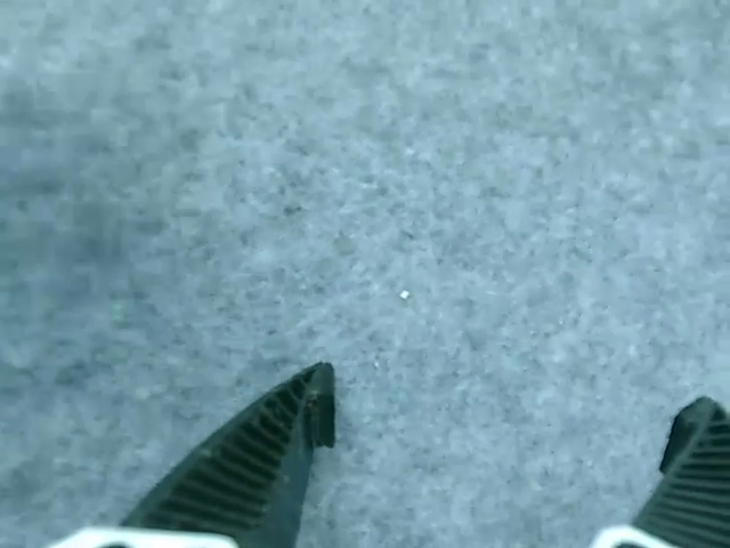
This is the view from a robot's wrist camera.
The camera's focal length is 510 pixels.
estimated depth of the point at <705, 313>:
6 inches
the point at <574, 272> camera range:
5 inches
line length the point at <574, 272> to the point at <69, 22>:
5 inches
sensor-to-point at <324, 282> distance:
5 inches
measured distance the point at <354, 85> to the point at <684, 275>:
4 inches
